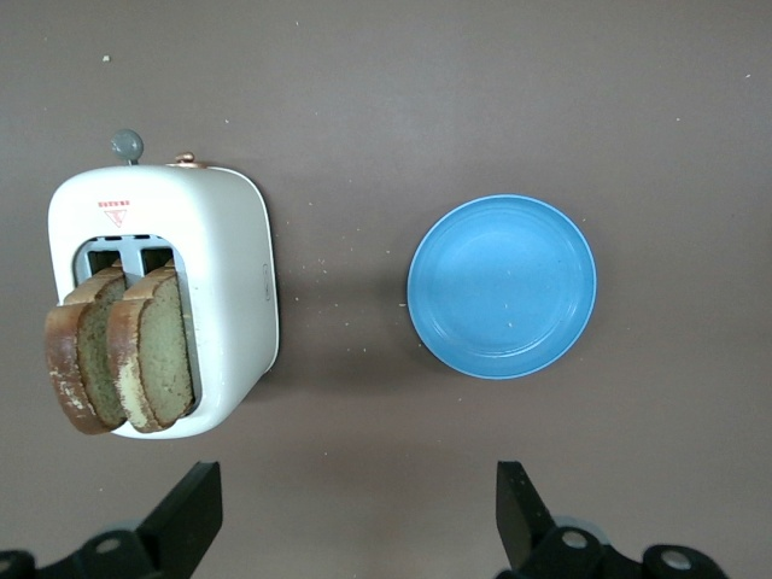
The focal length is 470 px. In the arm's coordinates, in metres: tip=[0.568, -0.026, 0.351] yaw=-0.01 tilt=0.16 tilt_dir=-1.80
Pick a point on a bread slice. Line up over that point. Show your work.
Bread slice: pixel (76, 325)
Where the gripper would land: (391, 272)
Offset right in the image: about -0.194 m
Offset up in the image: about 0.013 m (measured parallel to the ground, though from here the point appears below the landing spot)
Image right, in the arm's axes = (cos(yaw), sin(yaw)) = (cos(-0.01), sin(-0.01)) = (1.000, -0.010)
Image up, in the arm's axes = (-sin(yaw), cos(yaw)) = (0.010, 1.000)
Move = offset right * image right + offset up * image up = -0.194 * (1.000, -0.010) + 0.013 * (0.010, 1.000) = (-0.194, 0.015) m
New position = tip + move = (0.568, -0.026) + (-0.194, 0.015) = (0.374, -0.011) m
Length of the move = sqrt((-0.194)^2 + 0.015^2) = 0.195 m
Lined up before moving (within 0.02 m)? 0.195 >= 0.02, so no
